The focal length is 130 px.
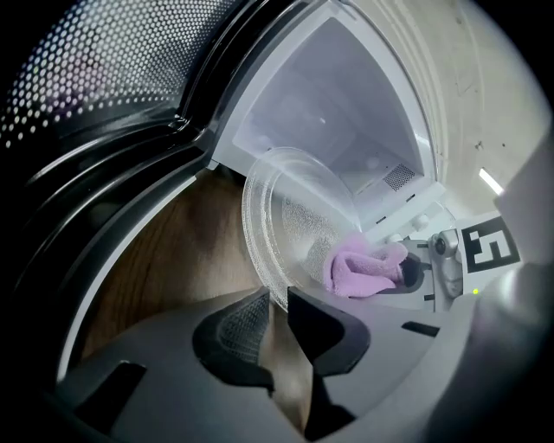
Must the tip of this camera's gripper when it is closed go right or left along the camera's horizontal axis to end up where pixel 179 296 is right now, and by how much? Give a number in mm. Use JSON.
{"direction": "left", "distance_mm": 73}

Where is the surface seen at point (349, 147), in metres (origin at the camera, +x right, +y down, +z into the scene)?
(0.228, -0.241, 0.349)

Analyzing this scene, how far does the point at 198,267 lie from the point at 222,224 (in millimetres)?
48

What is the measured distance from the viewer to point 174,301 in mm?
65

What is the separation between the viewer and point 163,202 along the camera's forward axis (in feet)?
0.263

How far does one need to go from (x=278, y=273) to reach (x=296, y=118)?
0.405 meters

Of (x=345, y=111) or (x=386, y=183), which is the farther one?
(x=345, y=111)

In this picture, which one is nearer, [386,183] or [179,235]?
[179,235]

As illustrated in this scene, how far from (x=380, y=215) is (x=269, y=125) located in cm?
36.8

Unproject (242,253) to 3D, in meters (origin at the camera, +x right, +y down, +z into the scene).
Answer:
(-0.032, 0.029, 0.118)

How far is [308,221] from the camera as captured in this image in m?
0.171

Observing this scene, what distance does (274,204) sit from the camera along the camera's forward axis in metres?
0.139

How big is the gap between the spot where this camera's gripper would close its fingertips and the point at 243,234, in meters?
0.064

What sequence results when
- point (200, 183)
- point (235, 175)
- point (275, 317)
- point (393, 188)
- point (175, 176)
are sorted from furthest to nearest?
point (393, 188) > point (235, 175) > point (200, 183) > point (275, 317) > point (175, 176)

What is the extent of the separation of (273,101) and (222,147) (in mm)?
282

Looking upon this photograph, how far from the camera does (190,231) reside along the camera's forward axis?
0.099m

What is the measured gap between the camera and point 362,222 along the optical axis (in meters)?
0.260

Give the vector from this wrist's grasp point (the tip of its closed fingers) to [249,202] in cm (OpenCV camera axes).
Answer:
(-3.2, -7.1, 0.3)

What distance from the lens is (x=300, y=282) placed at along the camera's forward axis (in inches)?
5.01

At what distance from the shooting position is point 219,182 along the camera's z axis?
5.87 inches

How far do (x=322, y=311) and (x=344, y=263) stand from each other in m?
0.061

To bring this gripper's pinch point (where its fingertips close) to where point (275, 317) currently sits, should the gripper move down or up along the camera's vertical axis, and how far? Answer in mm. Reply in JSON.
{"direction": "down", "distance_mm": 33}

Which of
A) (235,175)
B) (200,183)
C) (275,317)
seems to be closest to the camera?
(275,317)

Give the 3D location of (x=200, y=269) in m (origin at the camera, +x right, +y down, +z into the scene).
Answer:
(-0.058, 0.035, 0.088)

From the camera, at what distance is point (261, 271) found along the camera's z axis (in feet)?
0.341

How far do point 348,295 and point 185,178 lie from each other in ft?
0.567

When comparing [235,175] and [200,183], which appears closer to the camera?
[200,183]
